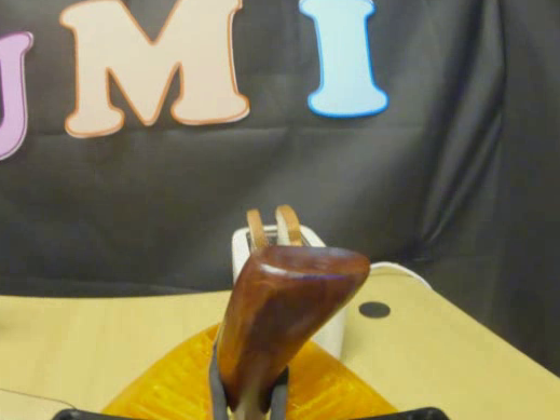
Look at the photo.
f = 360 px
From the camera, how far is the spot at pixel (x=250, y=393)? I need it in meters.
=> Approximately 0.09 m.
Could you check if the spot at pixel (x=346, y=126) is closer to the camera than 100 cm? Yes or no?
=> Yes.
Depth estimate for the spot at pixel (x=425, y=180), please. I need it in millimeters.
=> Approximately 698 mm.
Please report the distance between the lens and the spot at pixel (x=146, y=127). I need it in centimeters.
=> Approximately 59 cm.
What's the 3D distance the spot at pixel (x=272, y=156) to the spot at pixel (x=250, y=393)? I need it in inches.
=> Approximately 23 in.
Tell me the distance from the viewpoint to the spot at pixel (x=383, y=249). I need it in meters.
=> Approximately 0.72 m.
